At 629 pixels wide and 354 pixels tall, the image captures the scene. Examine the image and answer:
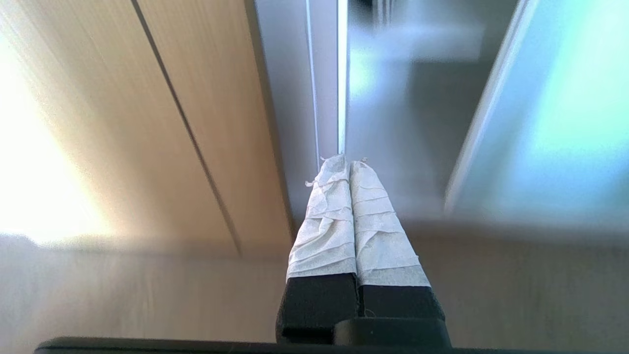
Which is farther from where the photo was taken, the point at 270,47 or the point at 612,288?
the point at 612,288

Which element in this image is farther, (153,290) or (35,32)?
(153,290)

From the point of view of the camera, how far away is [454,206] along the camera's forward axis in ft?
2.933

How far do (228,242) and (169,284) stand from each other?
18.4 cm

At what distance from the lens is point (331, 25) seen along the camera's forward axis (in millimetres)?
553

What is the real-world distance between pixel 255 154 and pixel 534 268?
785 millimetres

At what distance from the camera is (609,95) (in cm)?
62.1

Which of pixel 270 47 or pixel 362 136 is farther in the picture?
pixel 362 136

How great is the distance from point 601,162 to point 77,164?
3.874 ft

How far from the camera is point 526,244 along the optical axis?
2.907ft

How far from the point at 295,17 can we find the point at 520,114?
508 millimetres

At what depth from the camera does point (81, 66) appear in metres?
0.499

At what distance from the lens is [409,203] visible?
891mm

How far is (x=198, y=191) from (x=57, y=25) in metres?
0.379

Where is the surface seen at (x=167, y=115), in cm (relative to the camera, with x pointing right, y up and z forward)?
(-25.9, 11.5, 55.9)

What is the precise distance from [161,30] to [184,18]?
0.041 meters

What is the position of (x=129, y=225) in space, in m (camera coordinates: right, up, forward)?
(-0.498, -0.120, 0.853)

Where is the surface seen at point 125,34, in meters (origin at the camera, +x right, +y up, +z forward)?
(-0.273, 0.211, 0.455)

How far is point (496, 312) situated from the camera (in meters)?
0.768

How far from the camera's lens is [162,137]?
601 mm

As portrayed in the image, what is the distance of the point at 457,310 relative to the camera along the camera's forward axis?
0.773 meters
